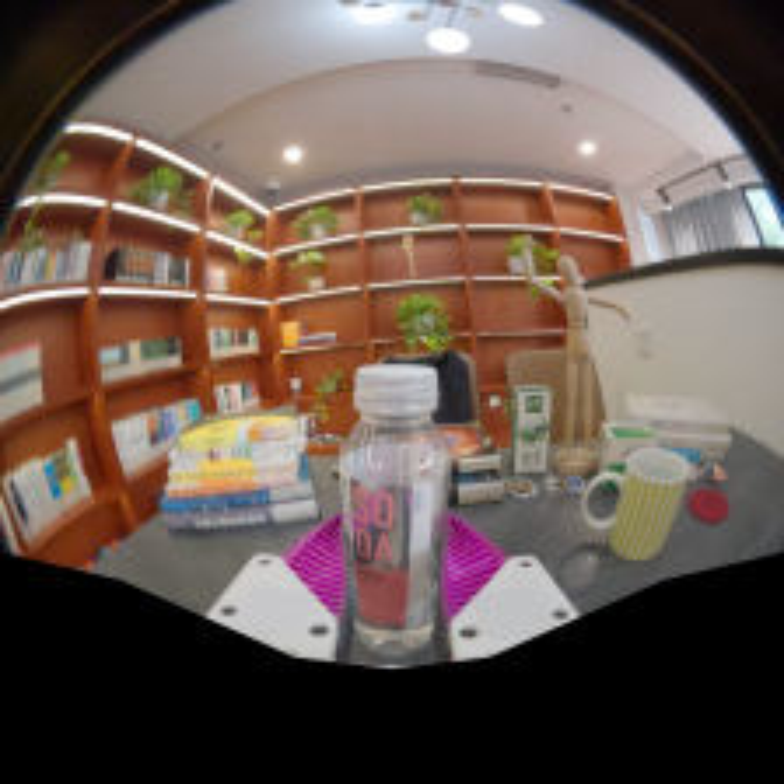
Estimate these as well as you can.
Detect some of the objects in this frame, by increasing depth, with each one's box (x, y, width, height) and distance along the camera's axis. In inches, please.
- green white box: [598, 420, 60, 52]; 12.6 in
- book: [161, 497, 157, 35]; 14.5 in
- wooden mannequin figure: [522, 234, 108, 242]; 15.2 in
- green white box: [511, 385, 42, 87]; 16.1 in
- beige chair: [508, 346, 98, 98]; 39.4 in
- green potted plant: [406, 192, 35, 32]; 82.5 in
- green potted plant: [294, 206, 46, 32]; 86.4 in
- green potted plant: [396, 294, 56, 60]; 87.3 in
- green potted plant: [290, 248, 36, 42]; 91.2 in
- wooden bookshelf: [0, 133, 630, 434]; 97.3 in

